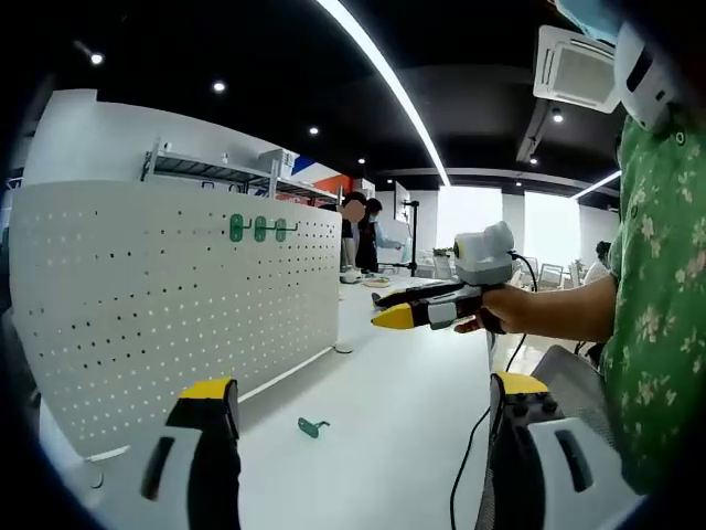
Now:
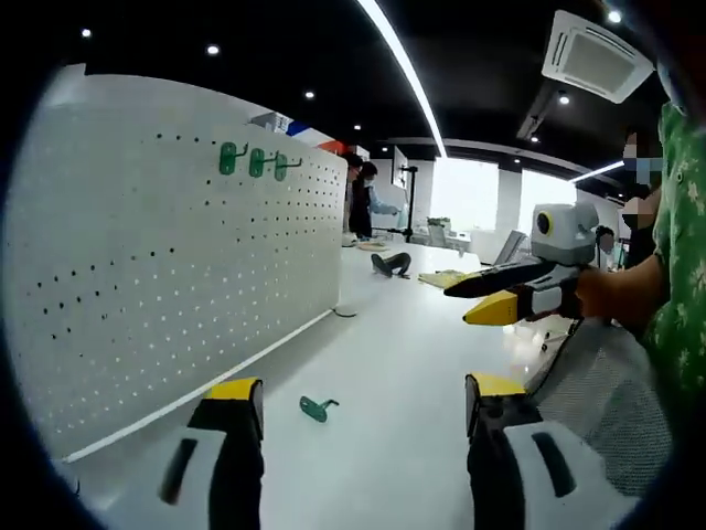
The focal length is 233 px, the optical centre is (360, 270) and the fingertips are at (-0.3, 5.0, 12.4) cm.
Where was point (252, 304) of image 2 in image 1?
[250, 348]
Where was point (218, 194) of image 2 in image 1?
[230, 258]
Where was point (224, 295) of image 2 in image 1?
[226, 340]
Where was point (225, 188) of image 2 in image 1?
[234, 252]
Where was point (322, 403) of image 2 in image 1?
[316, 423]
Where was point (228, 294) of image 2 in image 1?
[230, 340]
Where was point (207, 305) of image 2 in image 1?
[213, 348]
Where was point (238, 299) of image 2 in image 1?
[239, 344]
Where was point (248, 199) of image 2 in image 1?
[254, 259]
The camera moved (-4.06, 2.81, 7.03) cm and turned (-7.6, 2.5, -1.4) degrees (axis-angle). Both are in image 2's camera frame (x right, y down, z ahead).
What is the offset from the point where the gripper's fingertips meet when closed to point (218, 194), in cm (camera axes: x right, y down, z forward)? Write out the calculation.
Same point in image 1: (230, 258)
Lens distortion: too large to triangulate
Depth: about 24.1 cm
Right of the camera: about -17.7 cm
Down from the camera: about -9.5 cm
From the fingertips = (right, down, depth) - fingertips = (-17.7, -9.5, 24.1) - (-0.3, 5.0, 12.4) = (-17.4, -14.5, 11.7) cm
Between the fingers? no
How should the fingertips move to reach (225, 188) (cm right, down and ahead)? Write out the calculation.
Same point in image 1: (234, 252)
Lens distortion: too large to triangulate
Depth: about 24.8 cm
Right of the camera: about -17.3 cm
Down from the camera: about -10.5 cm
From the fingertips = (right, down, depth) - fingertips = (-17.3, -10.5, 24.8) - (-0.3, 5.0, 12.4) = (-17.0, -15.5, 12.4) cm
Between the fingers? no
